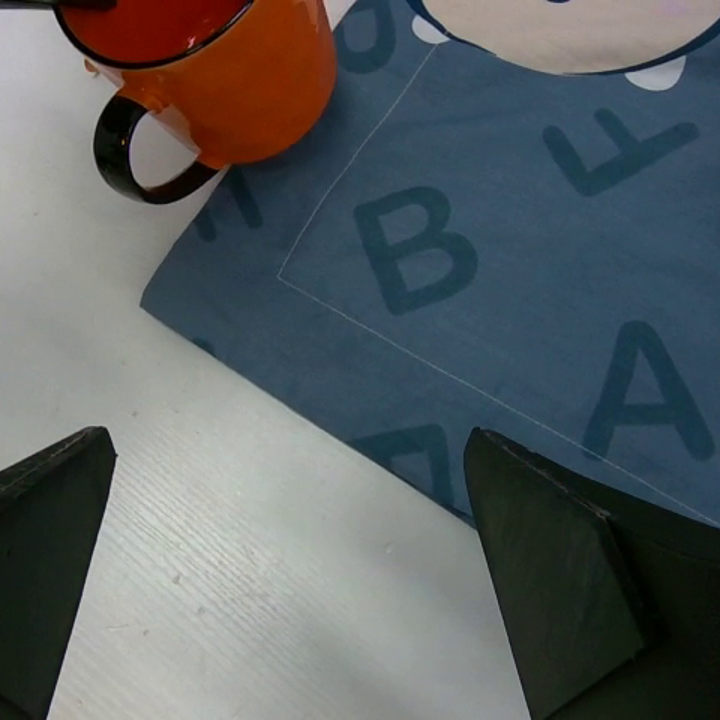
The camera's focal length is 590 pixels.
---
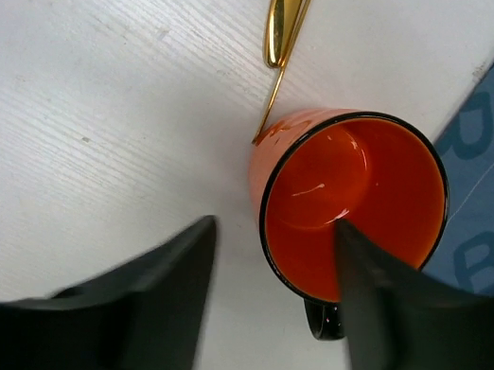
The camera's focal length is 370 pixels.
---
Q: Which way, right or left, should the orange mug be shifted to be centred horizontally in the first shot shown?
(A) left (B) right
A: B
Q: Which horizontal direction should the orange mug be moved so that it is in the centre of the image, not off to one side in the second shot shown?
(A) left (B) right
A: A
